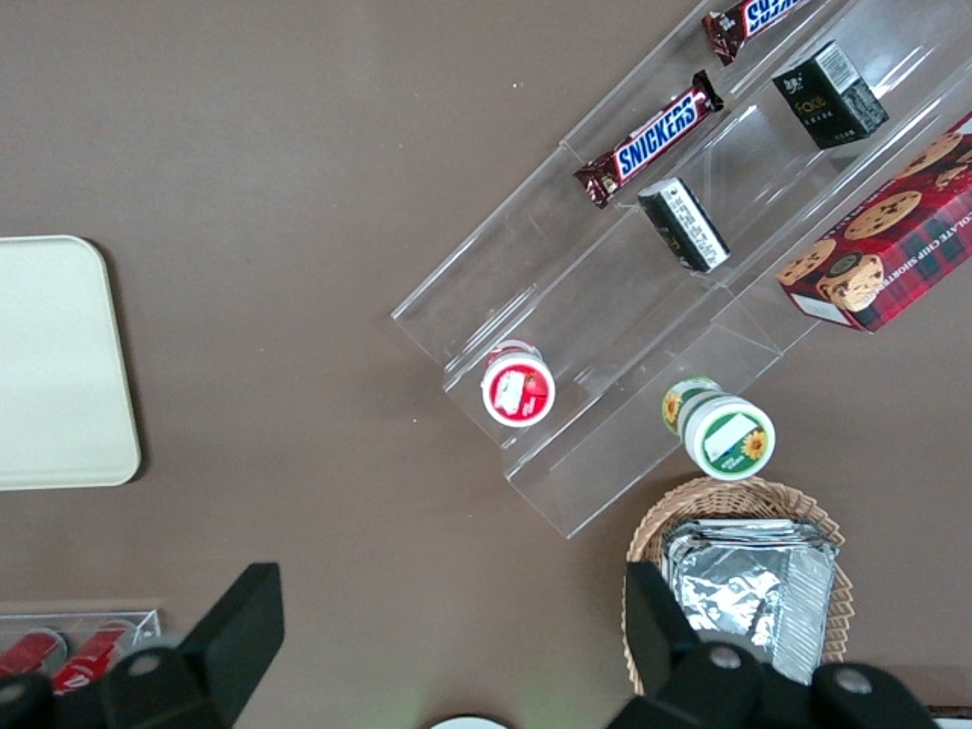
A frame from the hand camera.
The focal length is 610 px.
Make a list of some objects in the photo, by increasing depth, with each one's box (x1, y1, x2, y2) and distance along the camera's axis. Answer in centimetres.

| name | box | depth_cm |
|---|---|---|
| white yogurt bottle | [662, 377, 776, 481] | 37.1 |
| chocolate bar | [638, 178, 729, 273] | 40.1 |
| white yogurt bottle | [481, 340, 556, 428] | 40.7 |
| chocolate bar | [574, 71, 723, 208] | 47.8 |
| silver foil package | [662, 519, 838, 683] | 58.4 |
| clear plastic tray | [393, 0, 972, 536] | 59.0 |
| wicker basket | [624, 477, 854, 694] | 61.9 |

